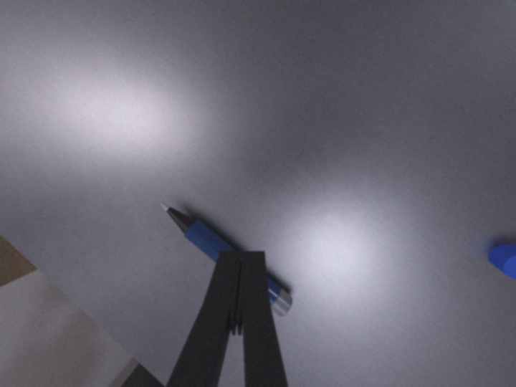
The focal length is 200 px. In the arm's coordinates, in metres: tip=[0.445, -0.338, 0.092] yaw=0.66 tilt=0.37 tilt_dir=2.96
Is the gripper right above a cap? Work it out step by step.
Cap: at (504, 259)
Where the gripper would land: (266, 220)
Gap right in the picture ≈ 0.143 m
Gap up in the picture ≈ -0.005 m
Picture right, in the arm's axes = (cos(yaw), sin(yaw)) = (cos(0.66), sin(0.66)) = (0.790, 0.613)
Picture up, in the arm's axes = (-sin(yaw), cos(yaw)) = (-0.613, 0.790)
Move = gap right × picture right + gap up × picture up = 0.143 × (0.790, 0.613) + (-0.005) × (-0.613, 0.790) = (0.116, 0.084) m
New position = tip + move = (0.445, -0.338) + (0.116, 0.084) = (0.561, -0.254) m
Distance to move = √(0.116² + 0.084²) = 0.143 m
Lined up (within 0.02 m)? 0.143 ≥ 0.02, so no
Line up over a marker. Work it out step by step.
Marker: at (212, 251)
Where the gripper would land: (266, 220)
Gap right in the picture ≈ -0.041 m
Gap up in the picture ≈ -0.025 m
Picture right, in the arm's axes = (cos(yaw), sin(yaw)) = (cos(0.66), sin(0.66)) = (0.790, 0.613)
Picture up, in the arm's axes = (-sin(yaw), cos(yaw)) = (-0.613, 0.790)
Move = gap right × picture right + gap up × picture up = -0.041 × (0.790, 0.613) + (-0.025) × (-0.613, 0.790) = (-0.017, -0.045) m
New position = tip + move = (0.445, -0.338) + (-0.017, -0.045) = (0.428, -0.383) m
Distance to move = √((-0.017)² + (-0.045)²) = 0.048 m
Already lined up (within 0.02 m)? 0.048 ≥ 0.02, so no
